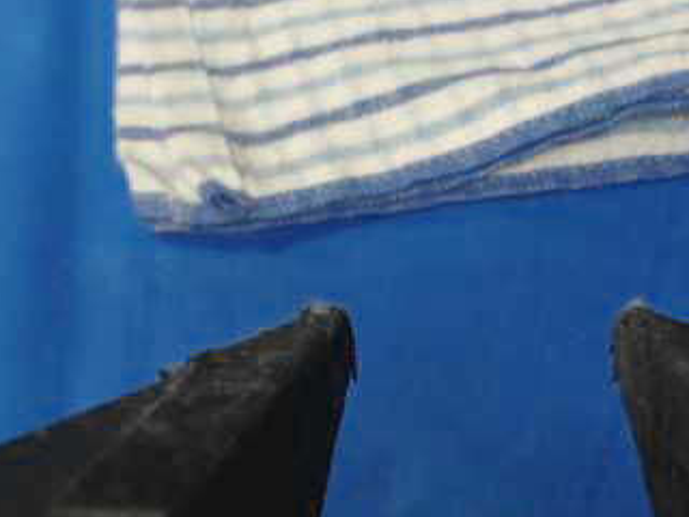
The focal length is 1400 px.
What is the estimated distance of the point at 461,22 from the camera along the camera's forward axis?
1.412 ft

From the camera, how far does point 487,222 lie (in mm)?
392

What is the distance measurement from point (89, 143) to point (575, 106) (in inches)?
5.56

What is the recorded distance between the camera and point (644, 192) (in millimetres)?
394

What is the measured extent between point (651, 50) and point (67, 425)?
317 mm

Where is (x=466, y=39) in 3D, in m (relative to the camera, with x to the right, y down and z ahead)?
(0.037, -0.066, 0.425)

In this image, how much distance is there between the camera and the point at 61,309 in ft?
1.250

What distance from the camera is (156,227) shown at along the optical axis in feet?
1.278

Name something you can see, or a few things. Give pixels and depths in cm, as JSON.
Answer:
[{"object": "towel", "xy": [425, 11], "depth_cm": 43.4}]

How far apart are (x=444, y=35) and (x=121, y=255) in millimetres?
119

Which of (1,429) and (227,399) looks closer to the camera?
(227,399)

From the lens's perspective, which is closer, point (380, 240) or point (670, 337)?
point (670, 337)

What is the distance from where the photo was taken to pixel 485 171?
393mm

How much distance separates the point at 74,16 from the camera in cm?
44.5

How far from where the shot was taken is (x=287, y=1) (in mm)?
439

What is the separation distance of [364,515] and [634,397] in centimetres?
20.4

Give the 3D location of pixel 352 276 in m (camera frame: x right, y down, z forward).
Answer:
(0.002, 0.005, 0.383)

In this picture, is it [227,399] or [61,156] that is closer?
[227,399]
